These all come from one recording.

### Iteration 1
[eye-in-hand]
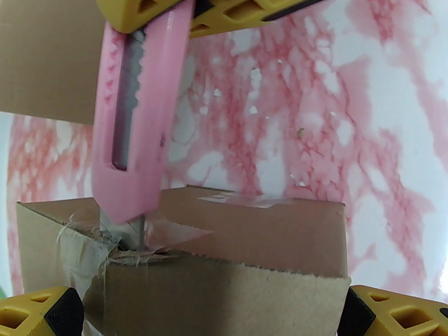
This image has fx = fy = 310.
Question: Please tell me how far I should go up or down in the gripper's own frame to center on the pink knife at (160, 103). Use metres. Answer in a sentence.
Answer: That's 0.060 metres up, gripper frame.

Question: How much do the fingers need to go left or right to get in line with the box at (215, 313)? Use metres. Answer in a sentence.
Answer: It comes to 0.007 metres to the right.

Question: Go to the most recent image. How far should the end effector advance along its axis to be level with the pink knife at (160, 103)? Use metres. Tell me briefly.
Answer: Something like 0.011 metres.


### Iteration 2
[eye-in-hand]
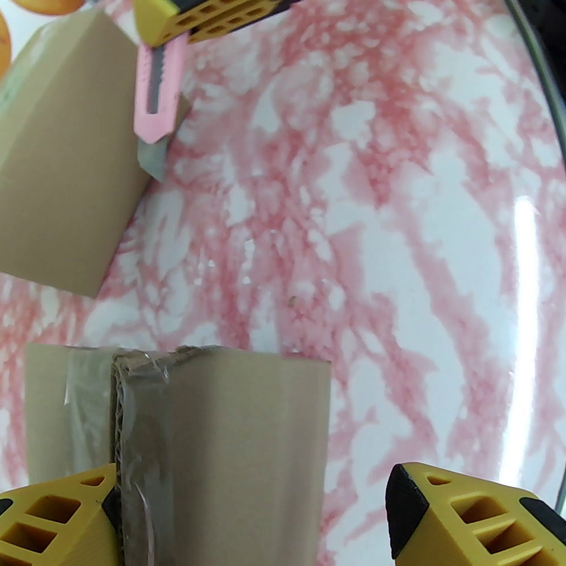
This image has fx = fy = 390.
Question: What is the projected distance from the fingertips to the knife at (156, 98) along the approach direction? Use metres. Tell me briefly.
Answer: 0.141 metres more.

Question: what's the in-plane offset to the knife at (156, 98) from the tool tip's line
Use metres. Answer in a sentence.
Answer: I'd say 0.044 metres to the left and 0.094 metres up.


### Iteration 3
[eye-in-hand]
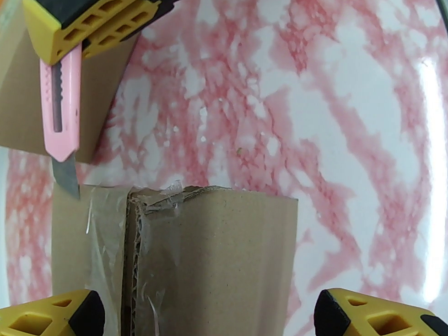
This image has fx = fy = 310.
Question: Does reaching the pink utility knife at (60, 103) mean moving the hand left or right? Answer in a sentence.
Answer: It's left for the pink utility knife at (60, 103).

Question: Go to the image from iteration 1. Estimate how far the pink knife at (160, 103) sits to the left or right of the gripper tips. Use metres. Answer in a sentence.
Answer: It comes to 0.006 metres to the left.

